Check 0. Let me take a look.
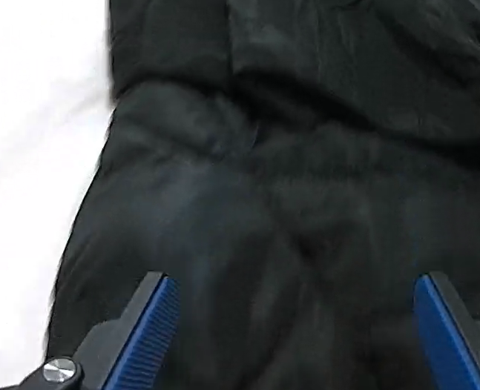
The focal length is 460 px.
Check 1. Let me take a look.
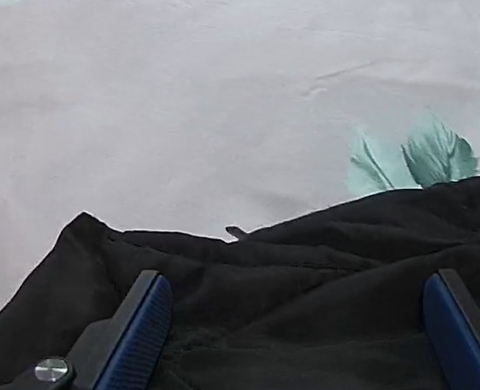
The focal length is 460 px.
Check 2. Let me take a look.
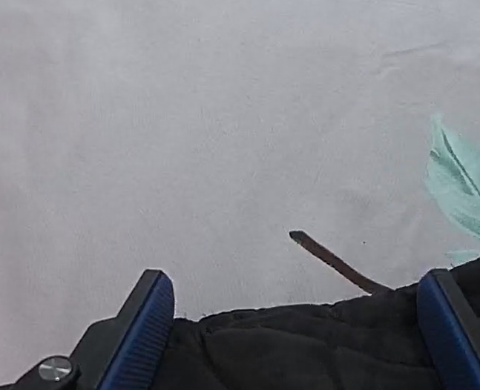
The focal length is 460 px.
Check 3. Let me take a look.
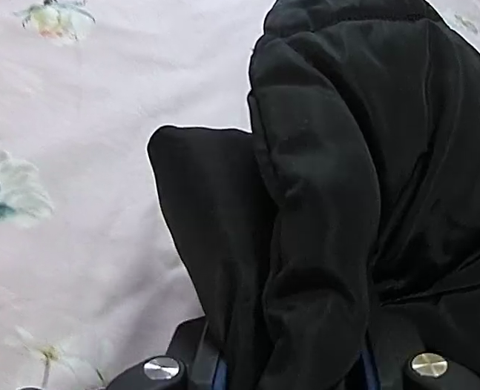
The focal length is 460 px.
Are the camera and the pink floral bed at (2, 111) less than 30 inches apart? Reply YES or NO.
YES
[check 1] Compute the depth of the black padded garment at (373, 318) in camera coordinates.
The depth of the black padded garment at (373, 318) is 5.0 inches.
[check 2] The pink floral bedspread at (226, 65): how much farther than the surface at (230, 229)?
The extra depth of the pink floral bedspread at (226, 65) over the surface at (230, 229) is 1.8 inches.
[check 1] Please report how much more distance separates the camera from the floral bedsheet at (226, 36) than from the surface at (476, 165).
From the viewpoint, the floral bedsheet at (226, 36) is farther than the surface at (476, 165) by approximately 2.6 inches.
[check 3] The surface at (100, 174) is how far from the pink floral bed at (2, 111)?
The real-world distance between the pink floral bed at (2, 111) and the surface at (100, 174) is approximately 3.8 inches.
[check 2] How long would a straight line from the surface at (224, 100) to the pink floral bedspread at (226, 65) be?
From the surface at (224, 100) to the pink floral bedspread at (226, 65) it is 0.9 inches.
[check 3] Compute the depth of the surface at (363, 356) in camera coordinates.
The depth of the surface at (363, 356) is 3.3 inches.
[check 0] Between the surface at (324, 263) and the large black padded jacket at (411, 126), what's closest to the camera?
Out of the surface at (324, 263) and the large black padded jacket at (411, 126), closest to the camera is the surface at (324, 263).
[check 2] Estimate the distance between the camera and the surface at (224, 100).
Relative to the camera, the surface at (224, 100) sits at a depth of 7.3 inches.
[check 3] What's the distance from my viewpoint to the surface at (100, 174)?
The estimated depth of the surface at (100, 174) from the camera is 12.6 inches.
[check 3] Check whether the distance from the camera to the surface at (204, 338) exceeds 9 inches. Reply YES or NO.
NO
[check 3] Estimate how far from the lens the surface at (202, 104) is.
The camera is separated from the surface at (202, 104) by 16.1 inches.
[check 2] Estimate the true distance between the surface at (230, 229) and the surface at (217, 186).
In the real scene, the surface at (230, 229) and the surface at (217, 186) are separated by 0.7 inches, point to point.
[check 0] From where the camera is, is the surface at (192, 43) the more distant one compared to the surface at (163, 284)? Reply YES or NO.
YES
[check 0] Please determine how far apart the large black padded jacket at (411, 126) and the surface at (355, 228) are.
Measured in 3D, the distance from the large black padded jacket at (411, 126) to the surface at (355, 228) is 2.8 inches.
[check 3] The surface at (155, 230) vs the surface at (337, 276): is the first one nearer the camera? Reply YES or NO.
NO
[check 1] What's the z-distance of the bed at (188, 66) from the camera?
The distance from the camera to the bed at (188, 66) comes out to 10.3 inches.
